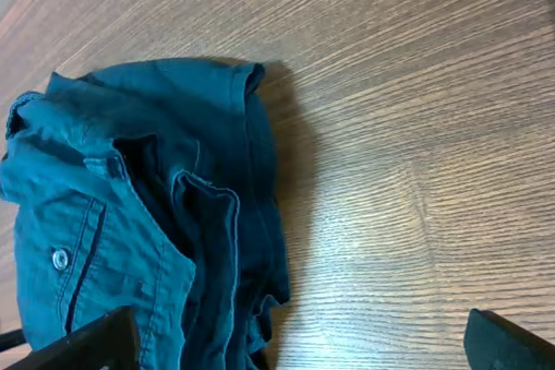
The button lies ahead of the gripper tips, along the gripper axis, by 10.7 cm.
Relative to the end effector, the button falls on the left.
